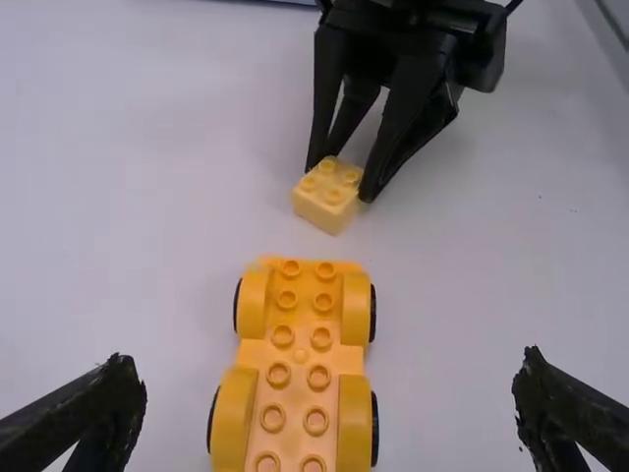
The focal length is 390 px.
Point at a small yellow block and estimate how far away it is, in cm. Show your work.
Pixel: (324, 197)
Edges: (311, 222), (347, 163)
Apparent span = √((347 - 311)² + (222 - 163)²) = 69 px
True span ≈ 4.0 cm
Depth = focal length · true span / apparent span = 390 · 4.0 / 69 = 22.6 cm
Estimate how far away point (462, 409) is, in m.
0.164
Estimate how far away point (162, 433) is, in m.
0.157
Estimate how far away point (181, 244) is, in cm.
21.2
